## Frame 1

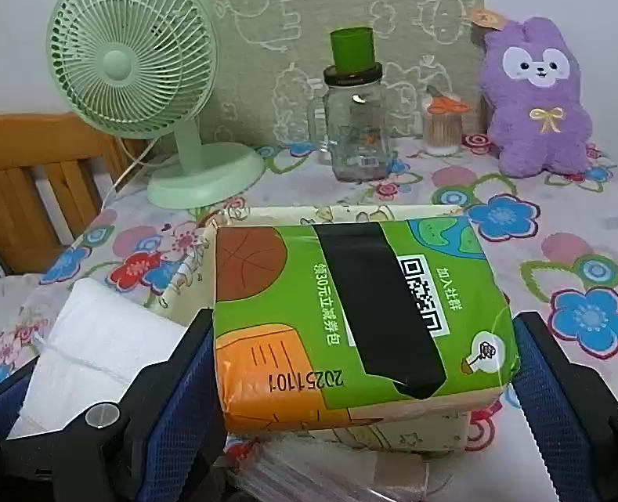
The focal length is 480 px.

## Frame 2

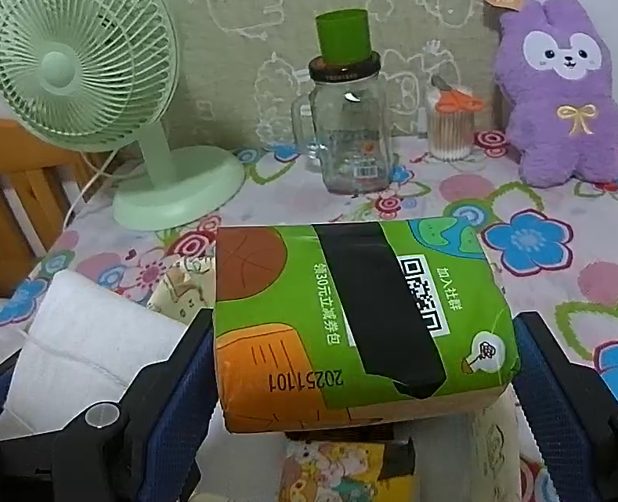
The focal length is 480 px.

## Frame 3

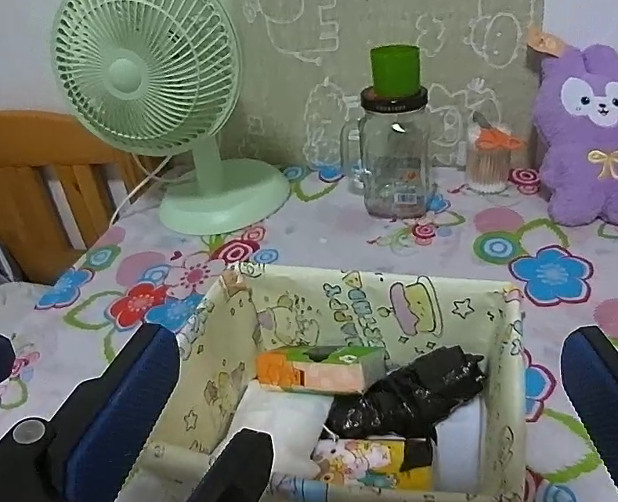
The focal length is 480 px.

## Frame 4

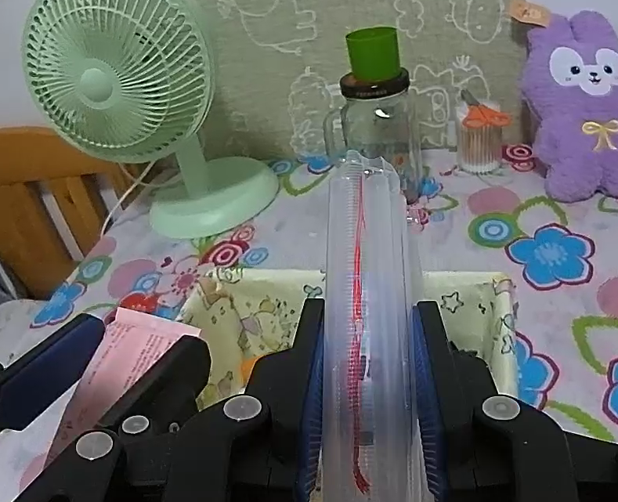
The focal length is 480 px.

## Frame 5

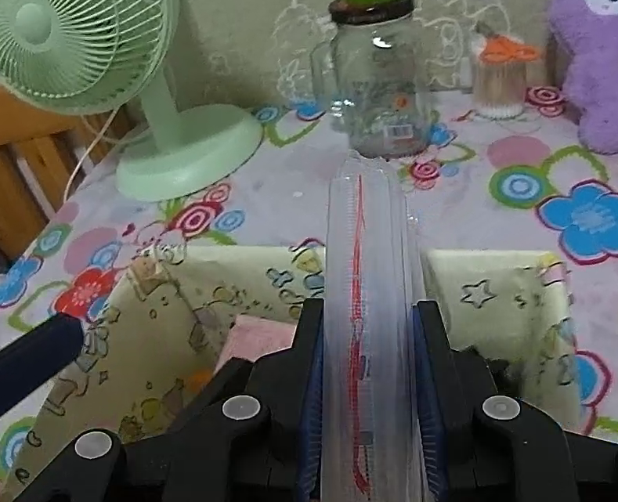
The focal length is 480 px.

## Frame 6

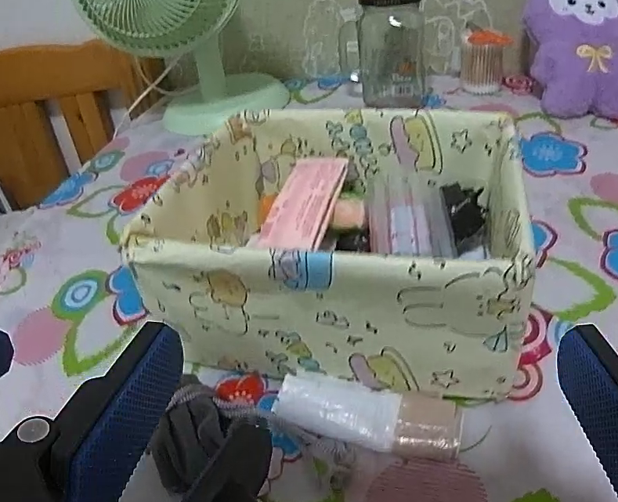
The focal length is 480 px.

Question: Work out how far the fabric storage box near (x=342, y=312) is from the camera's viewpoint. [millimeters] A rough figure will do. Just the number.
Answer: 216

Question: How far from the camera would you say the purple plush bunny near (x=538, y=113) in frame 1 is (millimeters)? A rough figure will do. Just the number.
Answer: 514

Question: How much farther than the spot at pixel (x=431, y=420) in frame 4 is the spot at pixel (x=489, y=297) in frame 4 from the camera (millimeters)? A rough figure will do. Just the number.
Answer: 186

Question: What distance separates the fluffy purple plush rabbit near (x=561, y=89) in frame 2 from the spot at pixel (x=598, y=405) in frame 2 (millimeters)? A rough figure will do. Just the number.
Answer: 441

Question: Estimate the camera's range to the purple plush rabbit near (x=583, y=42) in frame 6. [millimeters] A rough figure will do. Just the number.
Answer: 438

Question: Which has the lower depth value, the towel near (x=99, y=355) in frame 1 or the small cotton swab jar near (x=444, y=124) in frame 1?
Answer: towel

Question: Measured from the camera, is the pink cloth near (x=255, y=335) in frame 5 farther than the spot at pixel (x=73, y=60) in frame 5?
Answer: no

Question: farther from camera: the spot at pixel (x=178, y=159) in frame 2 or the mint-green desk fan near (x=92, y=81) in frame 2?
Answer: spot at pixel (x=178, y=159) in frame 2

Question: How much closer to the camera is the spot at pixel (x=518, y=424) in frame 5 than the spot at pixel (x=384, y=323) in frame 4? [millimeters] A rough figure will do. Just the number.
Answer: 32

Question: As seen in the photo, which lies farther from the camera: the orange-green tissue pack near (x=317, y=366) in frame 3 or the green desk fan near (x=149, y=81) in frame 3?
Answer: green desk fan

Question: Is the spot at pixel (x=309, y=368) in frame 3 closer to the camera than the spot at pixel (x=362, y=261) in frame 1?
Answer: no

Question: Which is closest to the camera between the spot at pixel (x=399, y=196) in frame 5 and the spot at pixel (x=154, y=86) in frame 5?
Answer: spot at pixel (x=399, y=196) in frame 5

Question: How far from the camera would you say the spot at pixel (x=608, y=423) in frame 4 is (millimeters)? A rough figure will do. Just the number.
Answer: 260

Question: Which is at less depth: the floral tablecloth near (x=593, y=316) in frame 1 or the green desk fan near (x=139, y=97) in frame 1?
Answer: floral tablecloth

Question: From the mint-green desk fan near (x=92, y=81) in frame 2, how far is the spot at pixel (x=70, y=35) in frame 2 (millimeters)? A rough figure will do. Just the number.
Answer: 47

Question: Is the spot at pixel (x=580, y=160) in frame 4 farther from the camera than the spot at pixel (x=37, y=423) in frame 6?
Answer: yes

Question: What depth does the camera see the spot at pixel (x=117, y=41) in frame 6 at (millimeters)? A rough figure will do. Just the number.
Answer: 489

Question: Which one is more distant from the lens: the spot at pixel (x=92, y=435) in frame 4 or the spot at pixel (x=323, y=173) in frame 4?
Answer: spot at pixel (x=323, y=173) in frame 4

